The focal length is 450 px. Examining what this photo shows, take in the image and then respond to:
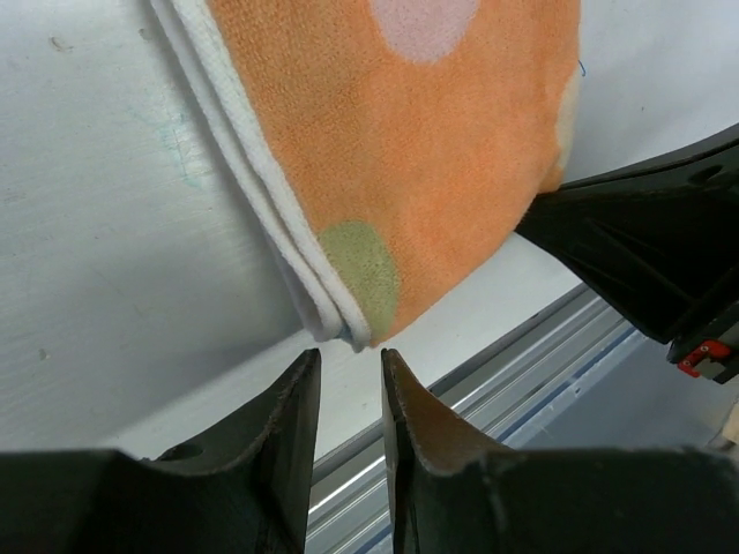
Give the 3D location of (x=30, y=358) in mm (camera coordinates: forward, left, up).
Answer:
(118, 92, -21)

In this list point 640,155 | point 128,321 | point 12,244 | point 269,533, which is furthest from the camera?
point 640,155

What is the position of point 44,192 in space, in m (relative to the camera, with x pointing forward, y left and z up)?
(0.105, 0.079, 0.021)

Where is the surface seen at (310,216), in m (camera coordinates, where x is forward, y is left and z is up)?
(0.129, 0.019, 0.018)

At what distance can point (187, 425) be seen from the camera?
0.507ft

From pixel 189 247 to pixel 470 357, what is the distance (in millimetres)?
161

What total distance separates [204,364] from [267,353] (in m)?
0.022

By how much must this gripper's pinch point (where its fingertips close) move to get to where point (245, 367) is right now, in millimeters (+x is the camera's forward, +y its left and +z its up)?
(11, 38, -6)

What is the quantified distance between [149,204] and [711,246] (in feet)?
0.577

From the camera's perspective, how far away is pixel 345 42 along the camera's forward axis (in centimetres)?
11.6

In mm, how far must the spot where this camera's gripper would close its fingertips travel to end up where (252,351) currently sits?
37

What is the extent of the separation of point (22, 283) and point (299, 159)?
0.076 meters

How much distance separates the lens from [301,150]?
12.1 centimetres

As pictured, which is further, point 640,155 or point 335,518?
point 640,155

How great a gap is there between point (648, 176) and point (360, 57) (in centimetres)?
11.0

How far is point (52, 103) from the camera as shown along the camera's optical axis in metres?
0.100

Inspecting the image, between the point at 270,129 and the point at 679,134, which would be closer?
the point at 270,129

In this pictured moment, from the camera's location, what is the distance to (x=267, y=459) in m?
0.070

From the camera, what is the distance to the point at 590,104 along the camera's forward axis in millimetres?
211

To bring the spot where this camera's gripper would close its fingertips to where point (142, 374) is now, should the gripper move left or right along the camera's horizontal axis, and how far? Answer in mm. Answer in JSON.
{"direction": "left", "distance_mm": 64}

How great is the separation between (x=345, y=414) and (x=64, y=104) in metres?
0.154

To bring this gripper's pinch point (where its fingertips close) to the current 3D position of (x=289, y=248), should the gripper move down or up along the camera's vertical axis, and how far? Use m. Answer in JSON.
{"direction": "up", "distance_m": 0.034}

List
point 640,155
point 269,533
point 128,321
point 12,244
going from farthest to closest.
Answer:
1. point 640,155
2. point 128,321
3. point 12,244
4. point 269,533

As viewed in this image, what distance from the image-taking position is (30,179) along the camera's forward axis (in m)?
0.103

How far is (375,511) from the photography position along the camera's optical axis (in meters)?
0.244

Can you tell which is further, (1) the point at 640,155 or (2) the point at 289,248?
(1) the point at 640,155

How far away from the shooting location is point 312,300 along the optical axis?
14.7cm
